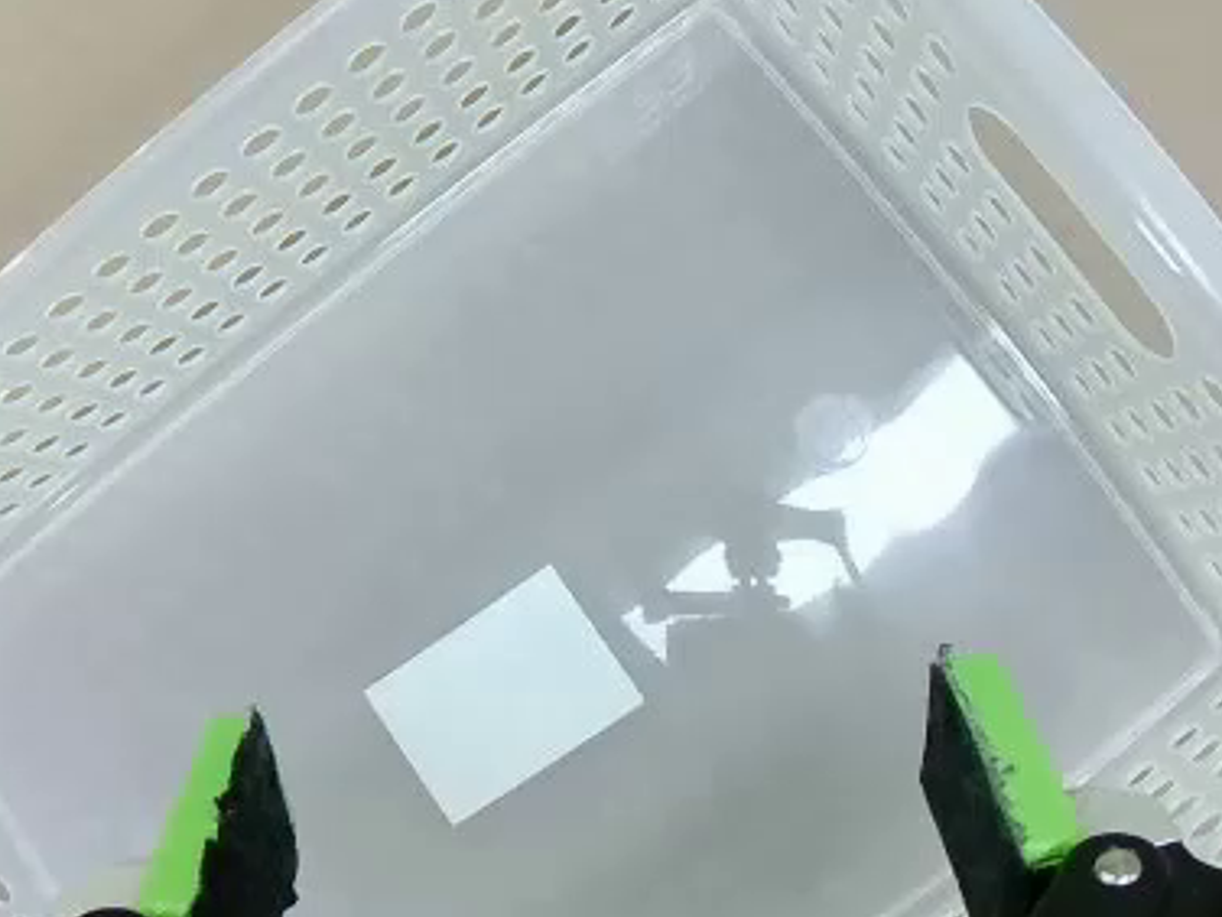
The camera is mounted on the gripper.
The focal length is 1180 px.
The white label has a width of 5.2 centimetres.
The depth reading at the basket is 24.0 centimetres.
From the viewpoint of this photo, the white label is 25.5 centimetres away.
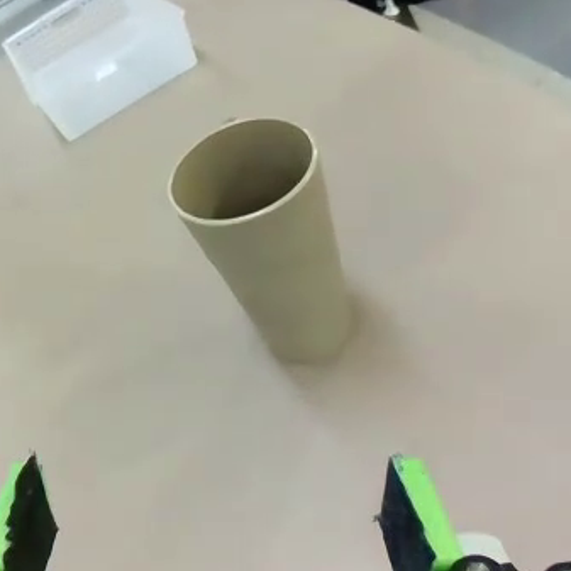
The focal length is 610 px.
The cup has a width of 7.5 centimetres.
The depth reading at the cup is 31.6 centimetres.
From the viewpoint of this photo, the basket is 67.8 centimetres away.
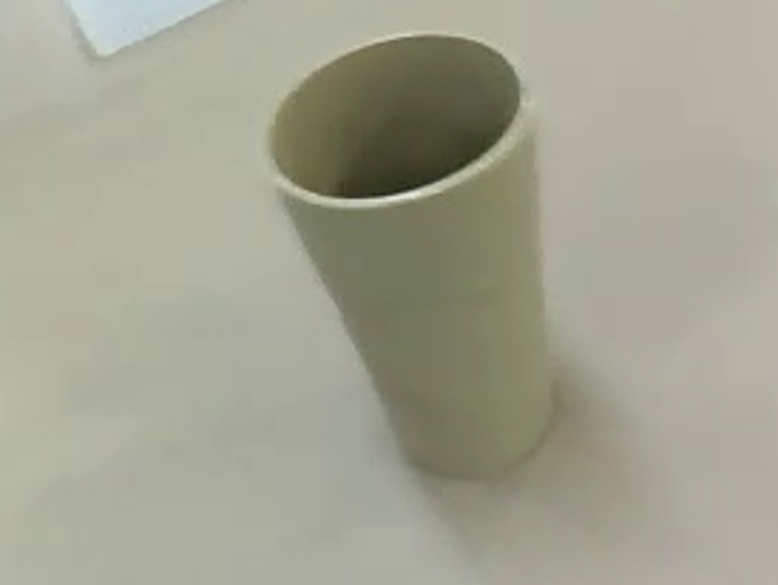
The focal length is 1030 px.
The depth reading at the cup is 31.3 centimetres.
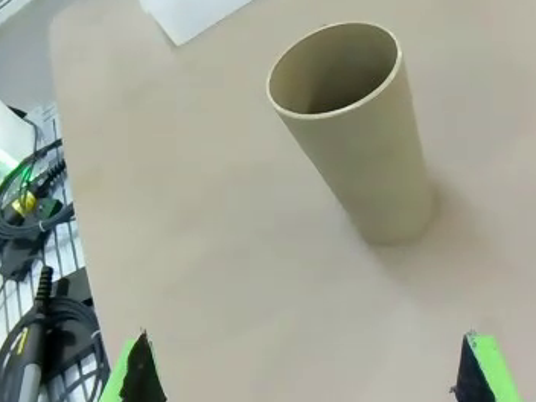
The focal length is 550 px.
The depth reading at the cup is 31.4 centimetres.
